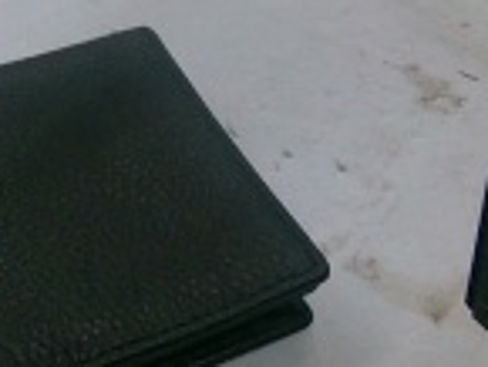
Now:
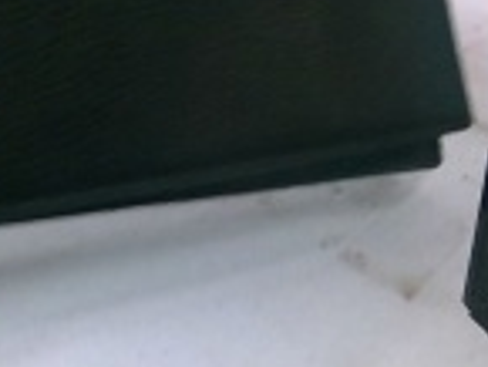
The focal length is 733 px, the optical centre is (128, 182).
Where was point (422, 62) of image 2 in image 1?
moved
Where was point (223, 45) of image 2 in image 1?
moved
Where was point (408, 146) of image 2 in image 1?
moved
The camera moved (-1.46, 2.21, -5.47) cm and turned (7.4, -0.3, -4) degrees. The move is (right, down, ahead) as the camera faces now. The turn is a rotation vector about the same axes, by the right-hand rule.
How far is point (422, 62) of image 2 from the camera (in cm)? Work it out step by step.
In image 1: it moved, so can't triangulate
Depth by eye ≈ 22.1 cm
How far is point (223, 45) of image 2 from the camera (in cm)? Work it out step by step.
In image 1: it moved, so can't triangulate
Depth by eye ≈ 20.2 cm
